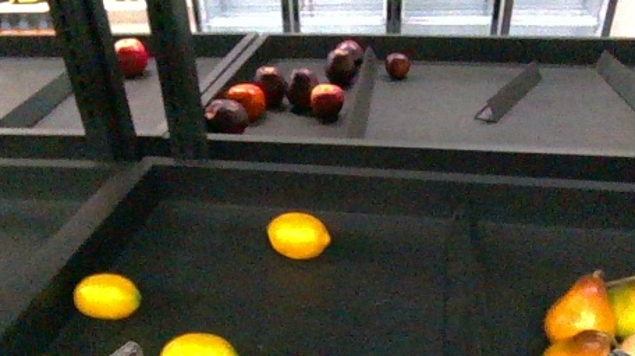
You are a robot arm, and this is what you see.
Q: With fingers that open to 0.04 m, is the small yellow fruit at (x=105, y=295) too wide for the gripper to close around it? Reply YES or NO.
A: YES
Q: Does the small yellow fruit at (x=105, y=295) have to move left or right to be centred horizontally in the picture?
A: right
